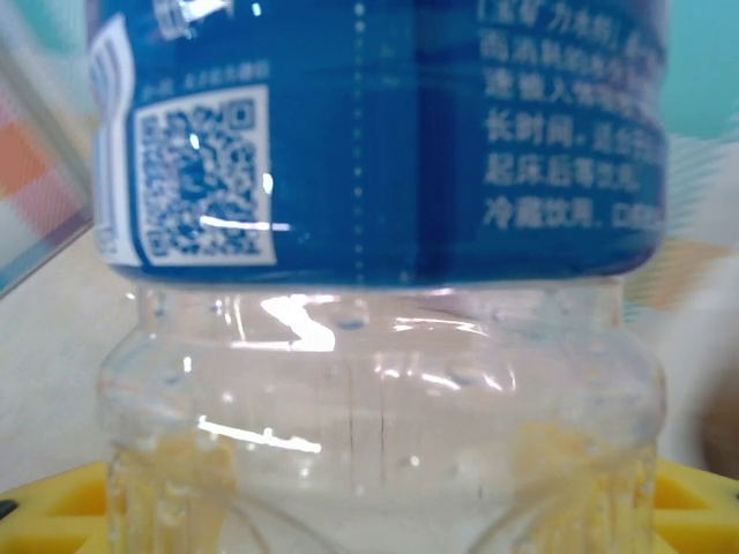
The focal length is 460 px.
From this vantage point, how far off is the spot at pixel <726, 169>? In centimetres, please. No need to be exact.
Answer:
approximately 31 cm
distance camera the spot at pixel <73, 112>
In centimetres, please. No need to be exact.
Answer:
approximately 68 cm
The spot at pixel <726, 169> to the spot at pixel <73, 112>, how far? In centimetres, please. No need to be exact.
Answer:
approximately 80 cm
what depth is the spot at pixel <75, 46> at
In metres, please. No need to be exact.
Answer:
approximately 0.57 m
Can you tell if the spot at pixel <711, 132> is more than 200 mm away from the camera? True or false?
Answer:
true
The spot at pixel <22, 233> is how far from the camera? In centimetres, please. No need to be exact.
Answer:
approximately 74 cm
